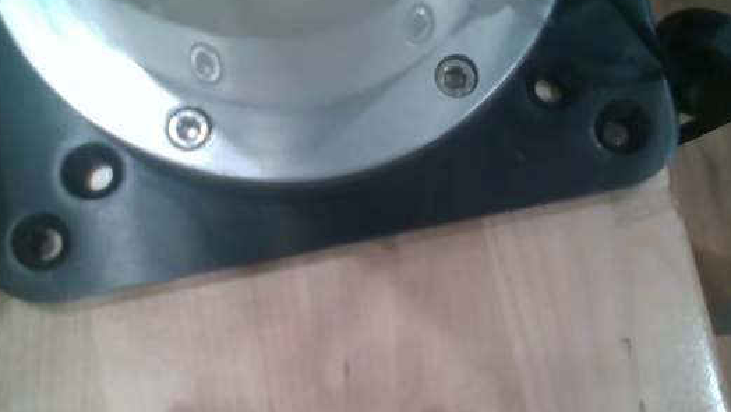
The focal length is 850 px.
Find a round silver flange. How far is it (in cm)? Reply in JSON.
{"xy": [268, 55], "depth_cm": 15.8}
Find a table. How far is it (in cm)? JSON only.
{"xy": [406, 362], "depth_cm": 17.8}
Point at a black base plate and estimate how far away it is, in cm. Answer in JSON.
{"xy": [295, 229], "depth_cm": 17.7}
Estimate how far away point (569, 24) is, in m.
0.184
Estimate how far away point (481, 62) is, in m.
0.170
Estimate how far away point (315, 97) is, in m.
0.166
